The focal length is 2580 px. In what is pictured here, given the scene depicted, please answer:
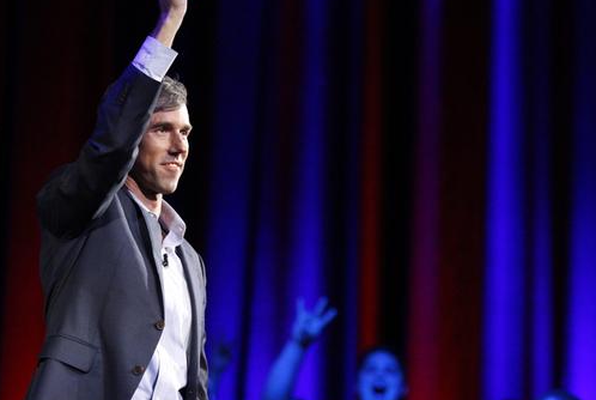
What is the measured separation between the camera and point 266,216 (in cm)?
1271

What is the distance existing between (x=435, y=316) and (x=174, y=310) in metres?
8.21

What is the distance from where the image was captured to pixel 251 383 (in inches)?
482

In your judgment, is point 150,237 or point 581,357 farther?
point 581,357

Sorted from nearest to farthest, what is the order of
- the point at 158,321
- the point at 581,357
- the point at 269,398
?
the point at 158,321
the point at 269,398
the point at 581,357

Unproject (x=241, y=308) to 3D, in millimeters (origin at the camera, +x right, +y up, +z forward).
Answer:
(-276, -527, 12552)

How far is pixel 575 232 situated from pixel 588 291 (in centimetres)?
31

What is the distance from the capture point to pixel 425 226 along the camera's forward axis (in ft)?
41.0

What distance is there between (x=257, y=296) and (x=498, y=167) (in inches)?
52.6

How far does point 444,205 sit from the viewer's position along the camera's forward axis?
12.4 m

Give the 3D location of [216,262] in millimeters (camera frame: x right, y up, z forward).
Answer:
(-401, -307, 12618)

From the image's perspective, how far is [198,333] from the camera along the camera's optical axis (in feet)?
13.9

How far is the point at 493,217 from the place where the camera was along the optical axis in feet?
41.1

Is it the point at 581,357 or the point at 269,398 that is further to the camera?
the point at 581,357

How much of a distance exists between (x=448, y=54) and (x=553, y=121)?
611 millimetres

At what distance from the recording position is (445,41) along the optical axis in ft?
41.5

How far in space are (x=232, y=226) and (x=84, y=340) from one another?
8.78m

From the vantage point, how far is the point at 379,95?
41.4 ft

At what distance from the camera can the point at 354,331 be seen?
40.5ft

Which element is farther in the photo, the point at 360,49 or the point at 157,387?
the point at 360,49

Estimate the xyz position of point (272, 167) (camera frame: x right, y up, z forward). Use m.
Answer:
(-0.13, 0.16, 12.80)

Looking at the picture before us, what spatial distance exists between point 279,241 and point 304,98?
2.45 feet

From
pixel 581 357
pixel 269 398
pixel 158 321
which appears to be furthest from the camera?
pixel 581 357
